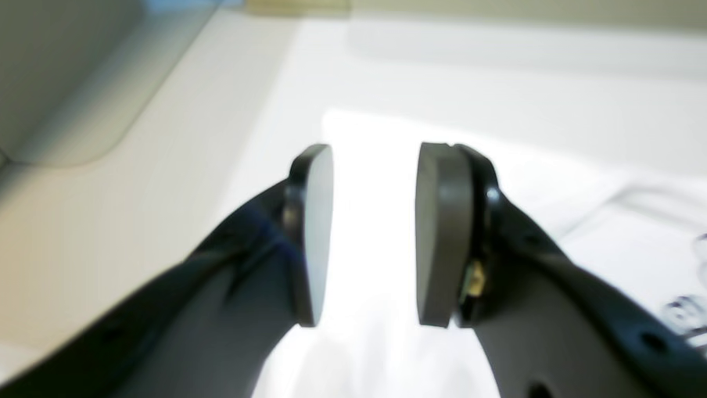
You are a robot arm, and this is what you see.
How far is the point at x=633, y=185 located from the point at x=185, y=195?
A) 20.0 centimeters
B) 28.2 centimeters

B)

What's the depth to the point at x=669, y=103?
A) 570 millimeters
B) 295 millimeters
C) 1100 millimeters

B)

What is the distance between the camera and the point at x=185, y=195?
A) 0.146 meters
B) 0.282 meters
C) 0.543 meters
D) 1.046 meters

B)

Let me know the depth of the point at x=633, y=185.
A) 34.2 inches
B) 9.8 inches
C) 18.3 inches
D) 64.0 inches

B)

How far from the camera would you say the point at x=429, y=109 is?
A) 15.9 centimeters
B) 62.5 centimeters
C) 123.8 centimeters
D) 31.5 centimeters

D)

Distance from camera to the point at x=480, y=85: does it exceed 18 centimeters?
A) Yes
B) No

A)

